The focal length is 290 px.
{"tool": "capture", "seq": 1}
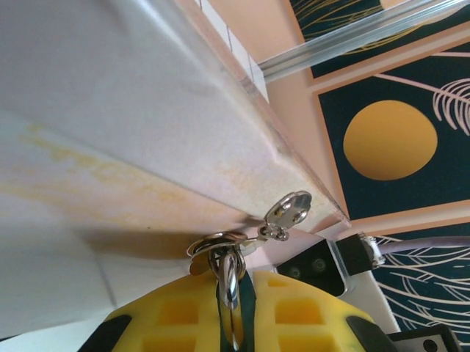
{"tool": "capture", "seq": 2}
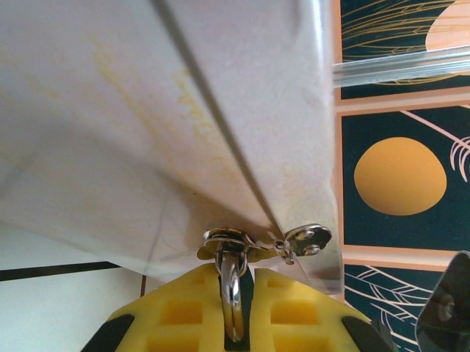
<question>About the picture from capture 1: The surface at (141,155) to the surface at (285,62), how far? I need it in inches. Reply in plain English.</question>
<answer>Around 29.1 inches, point to point.</answer>
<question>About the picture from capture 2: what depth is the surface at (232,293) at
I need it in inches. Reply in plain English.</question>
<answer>Looks like 2.7 inches.</answer>
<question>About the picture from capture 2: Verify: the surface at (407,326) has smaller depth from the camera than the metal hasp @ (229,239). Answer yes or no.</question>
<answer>no</answer>
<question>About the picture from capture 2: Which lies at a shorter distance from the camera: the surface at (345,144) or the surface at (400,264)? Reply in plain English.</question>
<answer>The closer one is the surface at (400,264).</answer>
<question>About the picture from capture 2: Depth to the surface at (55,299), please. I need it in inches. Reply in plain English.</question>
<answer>The depth is 4.9 inches.</answer>
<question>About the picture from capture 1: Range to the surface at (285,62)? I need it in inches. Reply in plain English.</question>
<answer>Approximately 28.3 inches.</answer>
